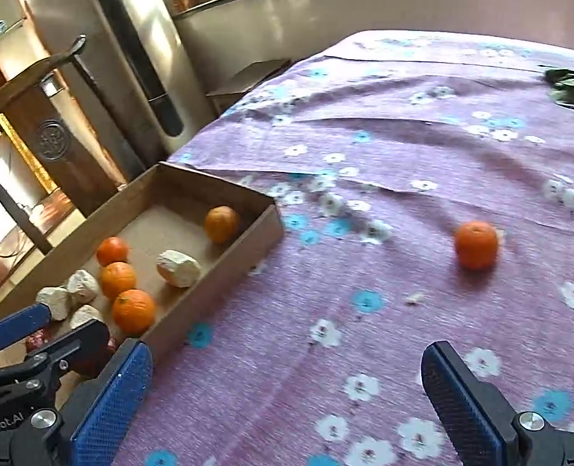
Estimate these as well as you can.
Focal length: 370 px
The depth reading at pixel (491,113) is 36 cm.
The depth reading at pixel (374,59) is 56 cm.
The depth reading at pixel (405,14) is 113 cm.
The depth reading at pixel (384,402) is 19 cm.
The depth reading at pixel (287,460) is 18 cm.
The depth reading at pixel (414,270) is 25 cm.
